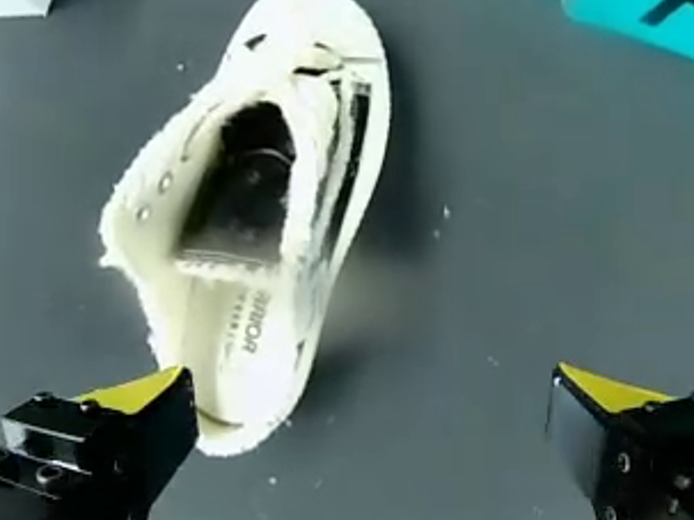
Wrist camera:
**Question:** Depth of the surface at <161, 347> from the viewer? Answer in centimetres. Round it.
**Answer:** Roughly 23 cm.

**Question:** The surface at <257, 404> and the surface at <30, 349>: which of them is farther from the lens?
**Answer:** The surface at <30, 349>.

**Question:** Compare the depth of the surface at <186, 232> and the surface at <285, 500>; which is closer to the camera?
**Answer:** The surface at <186, 232>.

